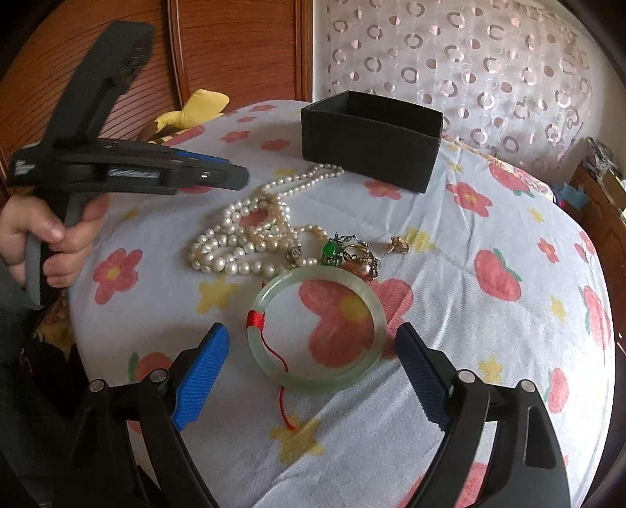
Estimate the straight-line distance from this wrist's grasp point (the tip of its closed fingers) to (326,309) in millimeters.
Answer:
14

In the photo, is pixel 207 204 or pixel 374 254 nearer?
pixel 374 254

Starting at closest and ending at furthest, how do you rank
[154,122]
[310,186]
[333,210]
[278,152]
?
[333,210] → [310,186] → [278,152] → [154,122]

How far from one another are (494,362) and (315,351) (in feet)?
0.354

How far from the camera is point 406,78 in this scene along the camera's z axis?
4.575 feet

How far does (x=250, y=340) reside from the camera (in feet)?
0.368

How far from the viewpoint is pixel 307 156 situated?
22.8cm

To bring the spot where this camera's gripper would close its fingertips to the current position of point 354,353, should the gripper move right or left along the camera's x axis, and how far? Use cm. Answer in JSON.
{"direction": "right", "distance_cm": 2.0}

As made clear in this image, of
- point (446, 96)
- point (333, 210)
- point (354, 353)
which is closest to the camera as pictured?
point (354, 353)

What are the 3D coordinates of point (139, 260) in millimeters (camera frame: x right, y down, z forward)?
(-133, -2, 152)

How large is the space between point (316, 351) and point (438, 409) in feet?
0.217

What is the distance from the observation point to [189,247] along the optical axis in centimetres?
15.9

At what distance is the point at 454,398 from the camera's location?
61mm

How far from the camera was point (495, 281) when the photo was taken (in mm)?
139

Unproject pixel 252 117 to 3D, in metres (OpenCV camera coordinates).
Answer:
(-0.099, -0.247, 0.345)

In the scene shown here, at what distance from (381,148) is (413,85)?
1.957 metres

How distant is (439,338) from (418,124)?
25.7 cm

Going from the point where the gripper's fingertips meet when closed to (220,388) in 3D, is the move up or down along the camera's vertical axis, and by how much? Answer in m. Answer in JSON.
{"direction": "down", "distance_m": 0.025}

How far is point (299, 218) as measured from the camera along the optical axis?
6.93 inches

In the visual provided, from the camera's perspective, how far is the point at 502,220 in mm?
182

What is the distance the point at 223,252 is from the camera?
0.155 meters

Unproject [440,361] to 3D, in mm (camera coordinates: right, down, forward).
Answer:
(50, 38, 78)

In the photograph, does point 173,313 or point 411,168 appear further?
point 411,168

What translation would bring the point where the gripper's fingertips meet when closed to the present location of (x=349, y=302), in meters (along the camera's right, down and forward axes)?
(0.020, -0.015, 0.003)

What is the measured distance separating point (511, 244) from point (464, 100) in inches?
75.98

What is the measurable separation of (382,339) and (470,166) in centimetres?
27.8

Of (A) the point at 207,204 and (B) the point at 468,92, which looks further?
(B) the point at 468,92
